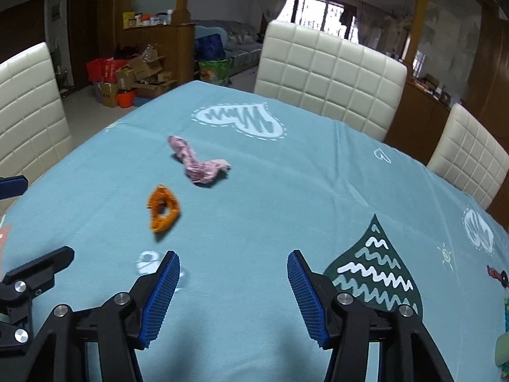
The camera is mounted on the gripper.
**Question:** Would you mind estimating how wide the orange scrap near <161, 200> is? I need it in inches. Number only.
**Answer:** 1.2

